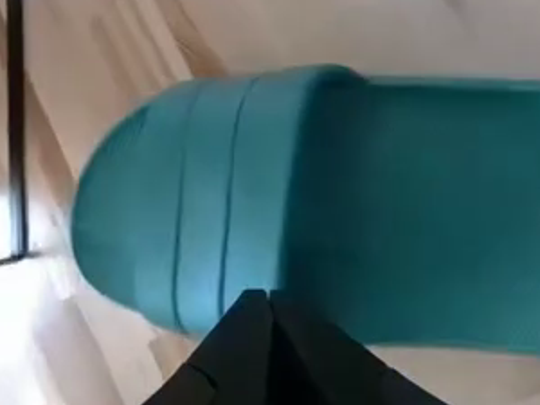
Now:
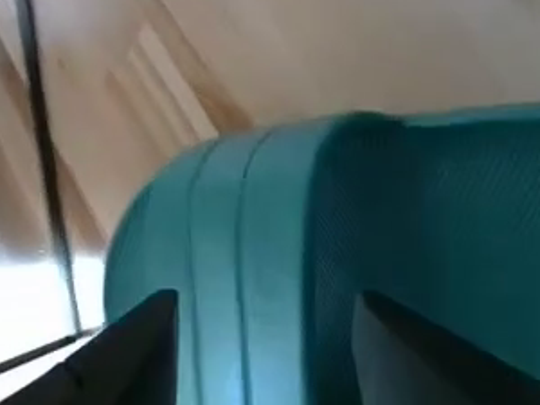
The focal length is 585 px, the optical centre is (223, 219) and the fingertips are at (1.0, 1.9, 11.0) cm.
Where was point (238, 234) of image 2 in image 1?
[232, 158]
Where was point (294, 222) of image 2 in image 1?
[284, 150]
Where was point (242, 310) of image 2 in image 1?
[227, 221]
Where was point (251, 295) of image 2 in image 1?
[237, 209]
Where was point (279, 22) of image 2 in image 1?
out of view
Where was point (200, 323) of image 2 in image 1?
[183, 232]
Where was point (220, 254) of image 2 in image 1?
[212, 174]
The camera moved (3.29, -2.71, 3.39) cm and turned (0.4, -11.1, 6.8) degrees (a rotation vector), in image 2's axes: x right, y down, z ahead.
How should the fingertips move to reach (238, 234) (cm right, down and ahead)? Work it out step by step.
Match in image 1: (232, 158)
Lens distortion: small
With the camera's turn undone = (232, 158) rotated by (-0.4, 11.1, -6.8) degrees = (340, 153)
Disparity in x = 340 − 238 = 102 px
Pixels from centre = 340 − 223 = 117 px
Depth = (focal length × move right − pixels from centre × move ahead) ÷ disparity = (585 × 3.29 − 117 × 3.39) ÷ 102 = (1924.65 − 396.63) ÷ 102 = 1528.02 ÷ 102 = 15.0 cm
Right of the camera = (x − centre x) × depth ÷ focal length = (238 − 223) × 15.0 ÷ 585 = 0.4 cm
Down from the camera = (y − centre y) × depth ÷ focal length = (234 − 219) × 15.0 ÷ 585 = 0.4 cm
Offset = (right, down, depth) − fingertips = (0.4, 0.4, 15.0) − (1.0, 1.9, 11.0) = (-0.6, -1.5, 4.0) cm
Between the fingers? no
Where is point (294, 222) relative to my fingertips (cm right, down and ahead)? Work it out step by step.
Match in image 1: (284, 150)
Lens distortion: small
With the camera's turn undone = (284, 150) rotated by (-0.4, 11.1, -6.8) degrees = (393, 138)
Disparity in x = 393 − 294 = 99 px
Pixels from centre = 393 − 223 = 170 px
Depth = (focal length × move right − pixels from centre × move ahead) ÷ disparity = (585 × 3.29 − 170 × 3.39) ÷ 99 = (1924.65 − 576.3) ÷ 99 = 1348.35 ÷ 99 = 13.6 cm
Right of the camera = (x − centre x) × depth ÷ focal length = (294 − 223) × 13.6 ÷ 585 = 1.7 cm
Down from the camera = (y − centre y) × depth ÷ focal length = (222 − 219) × 13.6 ÷ 585 = 0.1 cm
Offset = (right, down, depth) − fingertips = (1.7, 0.1, 13.6) − (1.0, 1.9, 11.0) = (0.7, -1.8, 2.6) cm
Between the fingers? no
